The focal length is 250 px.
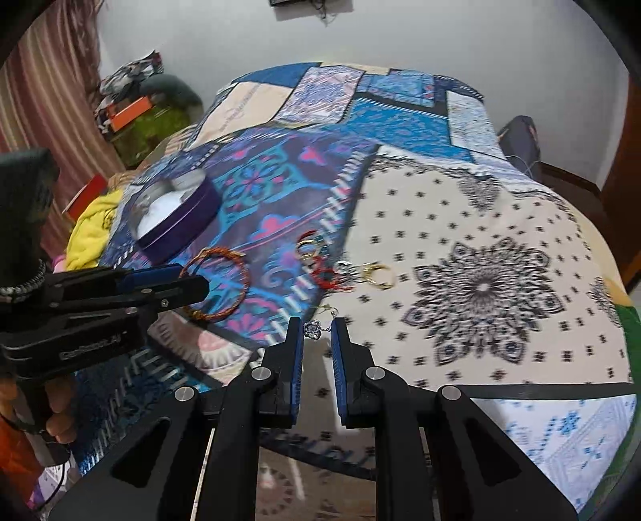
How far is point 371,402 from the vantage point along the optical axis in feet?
0.223

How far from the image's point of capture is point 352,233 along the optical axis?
186 mm

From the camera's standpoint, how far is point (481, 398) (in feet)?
0.258

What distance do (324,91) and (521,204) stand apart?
54.6 cm

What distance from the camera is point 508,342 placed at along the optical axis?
90 millimetres

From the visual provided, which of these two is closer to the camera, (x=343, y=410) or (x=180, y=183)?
(x=343, y=410)

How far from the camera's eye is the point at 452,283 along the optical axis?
0.143 meters

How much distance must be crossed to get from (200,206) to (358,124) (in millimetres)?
370

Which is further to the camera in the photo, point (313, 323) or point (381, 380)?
point (313, 323)

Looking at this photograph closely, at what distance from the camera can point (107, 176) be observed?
1.244 meters

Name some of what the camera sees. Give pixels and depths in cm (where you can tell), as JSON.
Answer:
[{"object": "gold ring", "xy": [379, 275]}, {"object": "small silver earring", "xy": [315, 330], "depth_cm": 14.5}, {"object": "orange box", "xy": [132, 110], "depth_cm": 97.4}, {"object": "yellow cloth", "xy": [94, 229]}]

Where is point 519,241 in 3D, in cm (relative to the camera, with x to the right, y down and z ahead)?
(14.2, -1.6, 12.5)

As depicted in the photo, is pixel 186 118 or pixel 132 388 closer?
pixel 132 388

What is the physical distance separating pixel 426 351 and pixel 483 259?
3.10 inches

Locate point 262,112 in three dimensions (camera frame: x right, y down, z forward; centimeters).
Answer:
(-12.2, -37.1, 51.4)

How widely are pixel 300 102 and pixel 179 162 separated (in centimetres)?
36.9

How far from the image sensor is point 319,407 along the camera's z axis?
11.9 centimetres

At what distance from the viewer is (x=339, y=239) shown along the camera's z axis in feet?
0.613
